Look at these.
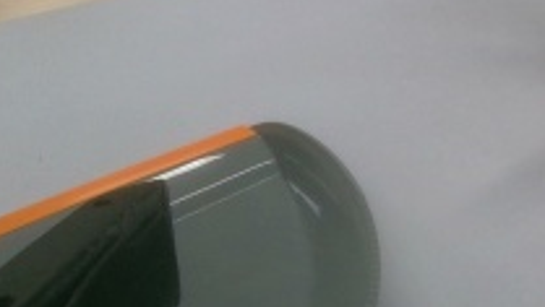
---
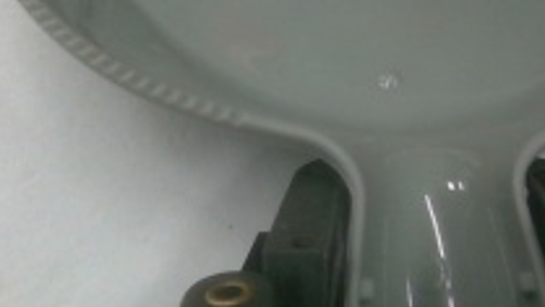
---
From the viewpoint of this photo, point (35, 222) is 0.122 m away.
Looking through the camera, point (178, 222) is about 0.120 m away.
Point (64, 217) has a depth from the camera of 0.122 m.
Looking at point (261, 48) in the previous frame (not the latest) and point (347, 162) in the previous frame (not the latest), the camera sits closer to point (347, 162) in the previous frame (not the latest).
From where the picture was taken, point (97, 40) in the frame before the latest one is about 0.349 m away.
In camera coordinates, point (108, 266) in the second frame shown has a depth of 0.117 m.
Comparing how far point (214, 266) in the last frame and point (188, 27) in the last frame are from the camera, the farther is point (188, 27) in the last frame.
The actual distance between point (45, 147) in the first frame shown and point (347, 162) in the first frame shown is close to 0.135 m.
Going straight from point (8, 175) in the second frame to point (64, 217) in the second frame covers 0.015 m.
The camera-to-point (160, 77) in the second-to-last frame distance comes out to 0.315 m.
